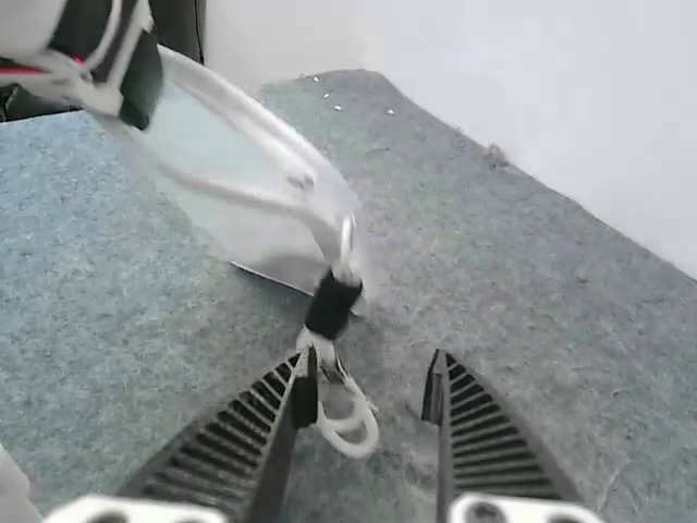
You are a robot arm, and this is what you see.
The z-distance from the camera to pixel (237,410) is 10.1 centimeters.
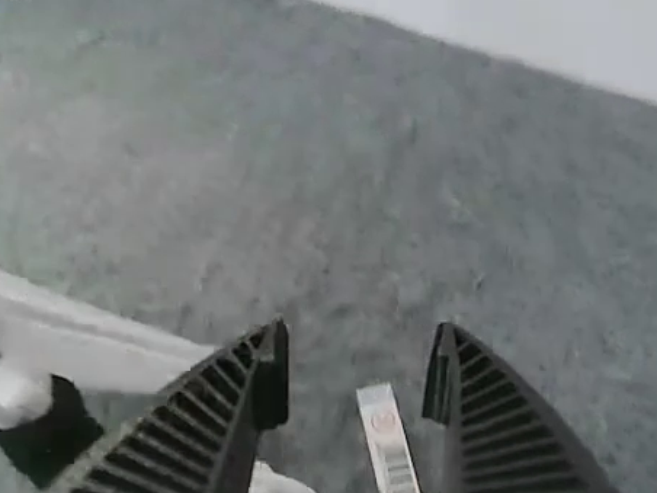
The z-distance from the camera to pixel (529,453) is 9.4 centimeters.
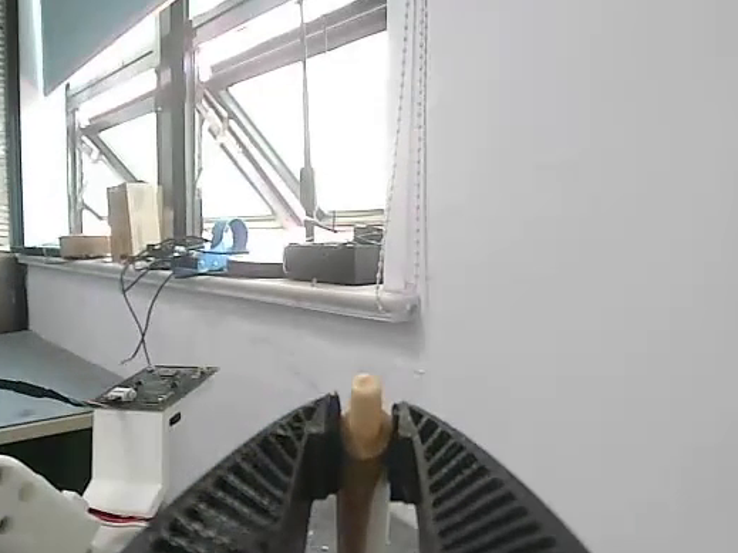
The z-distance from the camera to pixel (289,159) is 111.4 centimeters.
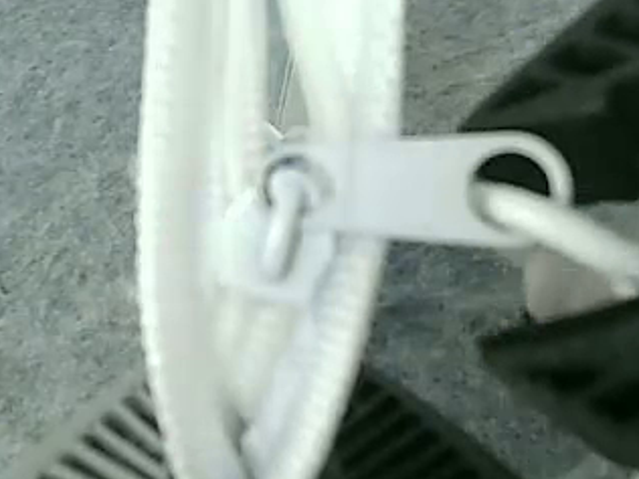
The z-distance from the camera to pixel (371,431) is 10.8 centimeters.
